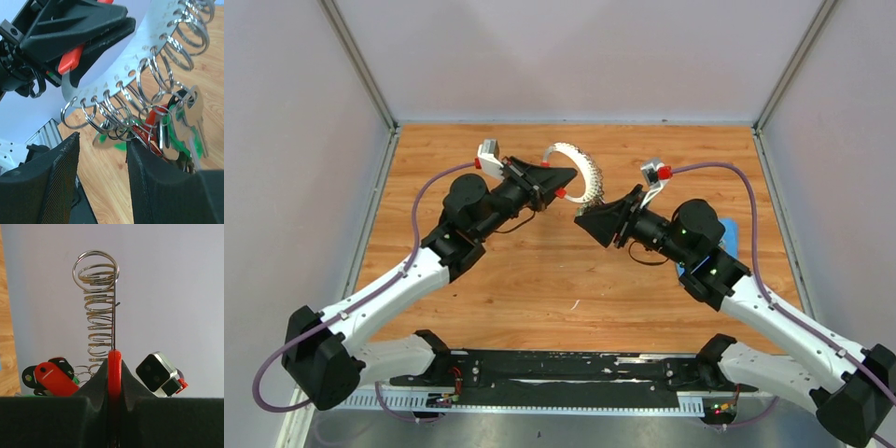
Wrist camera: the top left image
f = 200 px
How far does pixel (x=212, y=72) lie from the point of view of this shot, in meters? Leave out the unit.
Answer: 0.526
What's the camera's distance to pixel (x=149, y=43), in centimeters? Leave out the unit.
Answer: 10.3
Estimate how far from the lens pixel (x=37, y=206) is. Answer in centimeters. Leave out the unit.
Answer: 6.2
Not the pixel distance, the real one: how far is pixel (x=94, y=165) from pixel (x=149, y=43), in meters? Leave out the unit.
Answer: 0.494
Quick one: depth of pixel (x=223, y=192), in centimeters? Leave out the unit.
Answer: 3.2
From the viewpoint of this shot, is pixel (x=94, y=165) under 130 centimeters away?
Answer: yes
